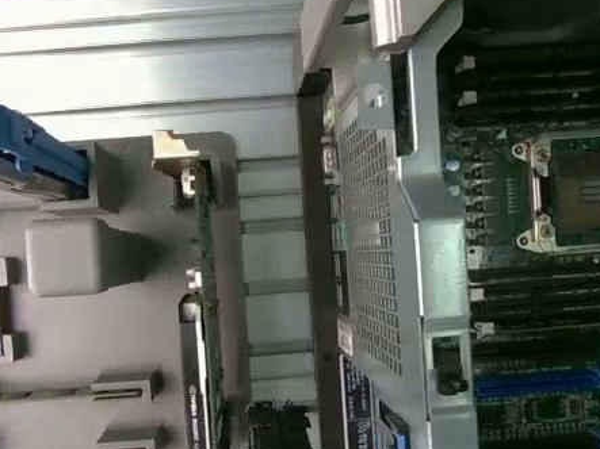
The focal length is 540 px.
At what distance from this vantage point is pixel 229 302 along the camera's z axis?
335 mm

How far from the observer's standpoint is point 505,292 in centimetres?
33.8

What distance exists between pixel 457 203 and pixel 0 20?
312 millimetres

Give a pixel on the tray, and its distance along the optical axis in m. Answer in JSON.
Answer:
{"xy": [87, 336], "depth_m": 0.321}

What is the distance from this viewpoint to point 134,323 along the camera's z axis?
12.81 inches

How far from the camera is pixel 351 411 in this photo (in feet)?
1.078

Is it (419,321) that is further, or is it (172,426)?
(172,426)

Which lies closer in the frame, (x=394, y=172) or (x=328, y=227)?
(x=394, y=172)

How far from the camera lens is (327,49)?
0.272m

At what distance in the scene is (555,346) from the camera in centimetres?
34.0

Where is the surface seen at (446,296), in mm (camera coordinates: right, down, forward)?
(48, 24, 182)

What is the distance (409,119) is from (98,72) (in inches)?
8.92

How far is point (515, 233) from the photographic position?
0.341 m

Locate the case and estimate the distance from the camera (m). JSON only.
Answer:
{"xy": [386, 206], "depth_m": 0.213}

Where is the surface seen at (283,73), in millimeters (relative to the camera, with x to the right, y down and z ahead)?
(-11, -96, 351)

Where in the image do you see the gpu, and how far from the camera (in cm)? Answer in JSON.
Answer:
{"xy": [203, 344], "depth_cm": 25.5}

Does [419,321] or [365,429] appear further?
[365,429]

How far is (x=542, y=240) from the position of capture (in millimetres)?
341

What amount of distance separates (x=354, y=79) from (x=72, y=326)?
223mm

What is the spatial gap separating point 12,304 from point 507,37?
0.345 metres
